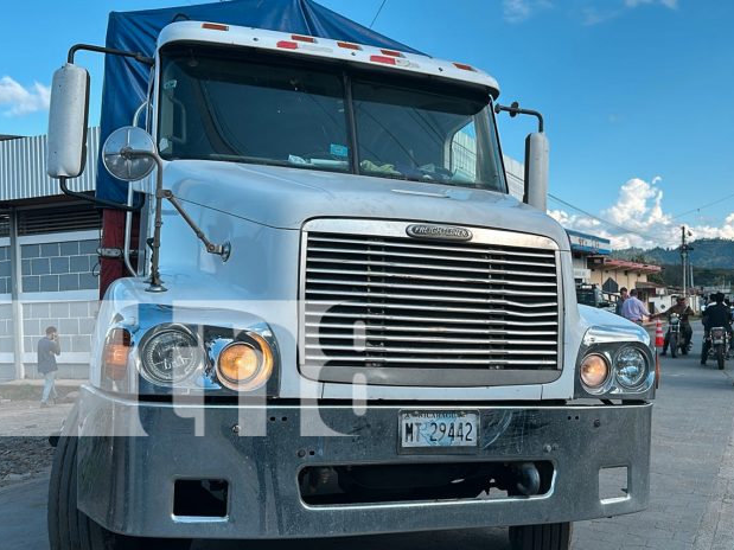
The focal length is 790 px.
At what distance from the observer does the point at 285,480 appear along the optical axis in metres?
3.05

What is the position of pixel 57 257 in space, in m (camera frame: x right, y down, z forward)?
(-6.48, -0.36, 16.53)

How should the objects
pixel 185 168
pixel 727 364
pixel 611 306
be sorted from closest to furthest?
pixel 185 168
pixel 727 364
pixel 611 306

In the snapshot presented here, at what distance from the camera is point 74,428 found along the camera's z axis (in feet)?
12.2

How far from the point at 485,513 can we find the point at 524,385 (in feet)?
1.94

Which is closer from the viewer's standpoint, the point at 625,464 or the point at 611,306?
the point at 625,464

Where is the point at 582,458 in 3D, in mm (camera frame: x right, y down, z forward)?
(959, 814, 3507)

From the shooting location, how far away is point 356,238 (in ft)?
11.0

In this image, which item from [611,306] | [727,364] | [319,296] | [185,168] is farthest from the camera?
[611,306]

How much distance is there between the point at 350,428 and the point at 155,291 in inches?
40.3

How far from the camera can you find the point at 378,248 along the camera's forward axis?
336cm

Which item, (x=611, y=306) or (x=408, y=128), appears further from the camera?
(x=611, y=306)

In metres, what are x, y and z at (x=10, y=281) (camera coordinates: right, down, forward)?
(-7.76, 0.14, 17.15)

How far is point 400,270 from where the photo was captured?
11.1 feet

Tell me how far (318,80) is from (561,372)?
2.40 metres

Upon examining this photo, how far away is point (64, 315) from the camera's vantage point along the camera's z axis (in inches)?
647

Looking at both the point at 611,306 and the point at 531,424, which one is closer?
the point at 531,424

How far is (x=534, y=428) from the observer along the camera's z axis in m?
3.44

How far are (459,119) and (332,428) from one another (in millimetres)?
2827

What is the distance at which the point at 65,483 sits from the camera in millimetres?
3651

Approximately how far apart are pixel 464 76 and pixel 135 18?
8.72 ft

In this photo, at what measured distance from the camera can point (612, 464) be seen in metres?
3.56

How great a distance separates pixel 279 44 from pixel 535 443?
282 cm
